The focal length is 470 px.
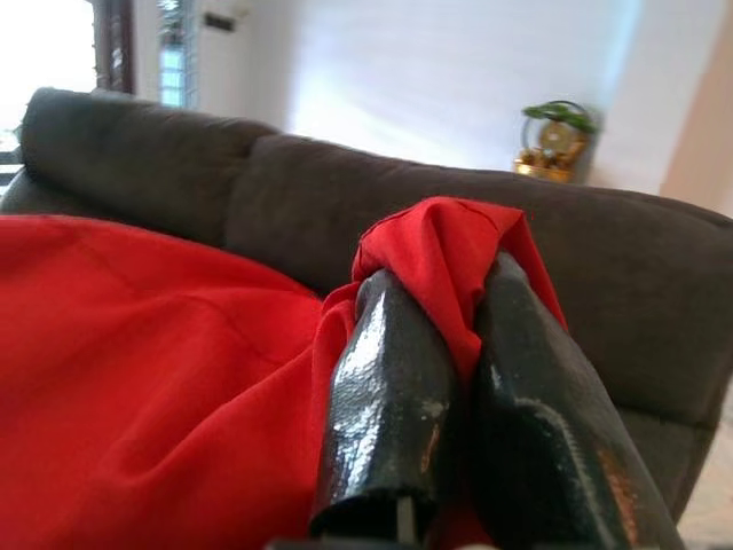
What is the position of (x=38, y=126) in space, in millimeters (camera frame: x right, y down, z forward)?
(-664, -283, 936)

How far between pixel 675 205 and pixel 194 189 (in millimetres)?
690

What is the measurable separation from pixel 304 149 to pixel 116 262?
625 millimetres

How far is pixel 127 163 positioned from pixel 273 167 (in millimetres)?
297

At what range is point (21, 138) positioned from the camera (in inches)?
38.23

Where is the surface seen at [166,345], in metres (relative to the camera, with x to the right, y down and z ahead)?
(-0.040, 0.016, 0.093)

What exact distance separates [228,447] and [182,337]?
29 millimetres

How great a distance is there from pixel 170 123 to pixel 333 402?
86.2cm

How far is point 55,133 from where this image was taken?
0.91m

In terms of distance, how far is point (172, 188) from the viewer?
31.41 inches

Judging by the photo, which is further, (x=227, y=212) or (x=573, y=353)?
(x=227, y=212)

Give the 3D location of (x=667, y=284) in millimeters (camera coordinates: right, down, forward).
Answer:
(288, 18, 436)

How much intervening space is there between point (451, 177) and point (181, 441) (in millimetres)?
527

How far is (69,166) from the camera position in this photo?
35.21 inches

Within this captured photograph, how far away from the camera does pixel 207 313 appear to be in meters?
0.10

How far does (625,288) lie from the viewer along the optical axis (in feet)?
1.47

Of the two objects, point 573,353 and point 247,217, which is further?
point 247,217

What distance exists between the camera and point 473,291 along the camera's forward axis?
6.6 centimetres

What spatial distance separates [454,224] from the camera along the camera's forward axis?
0.246 ft

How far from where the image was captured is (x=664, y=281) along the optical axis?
437 millimetres
